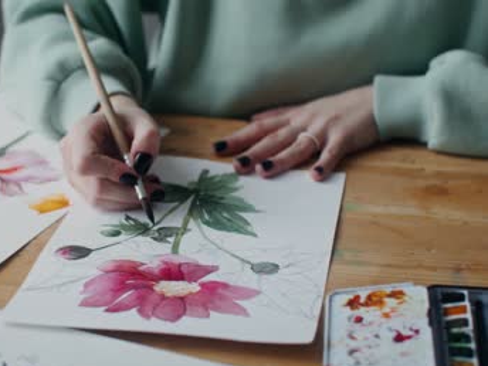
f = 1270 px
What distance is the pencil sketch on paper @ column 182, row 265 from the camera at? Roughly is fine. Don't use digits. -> Ninety-five centimetres.
